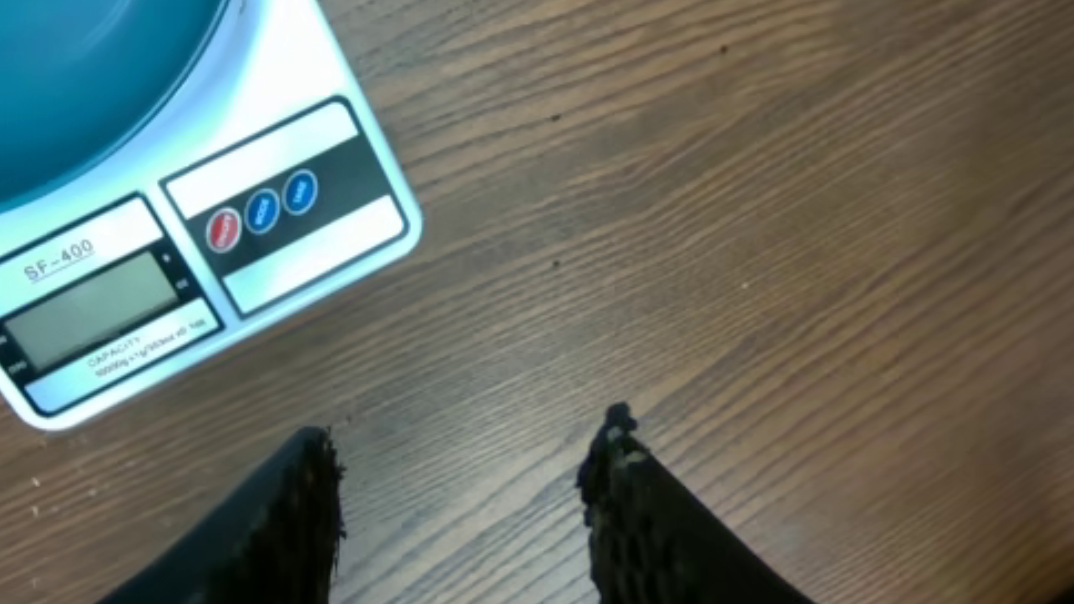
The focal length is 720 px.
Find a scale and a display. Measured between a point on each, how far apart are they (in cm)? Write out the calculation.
Scale: pixel (247, 209), depth ≈ 24.4 cm
Display: pixel (125, 292), depth ≈ 24.0 cm
Gap in the image plane ≈ 4.8 cm
Depth gap = 24.4 − 24.0 = 0.4 cm
Total distance = √(gap in the image plane² + depth gap²) = √(4.8² + 0.4²) = 4.8 cm
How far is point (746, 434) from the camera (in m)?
0.315
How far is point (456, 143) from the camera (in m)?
0.275
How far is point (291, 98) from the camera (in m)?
0.240
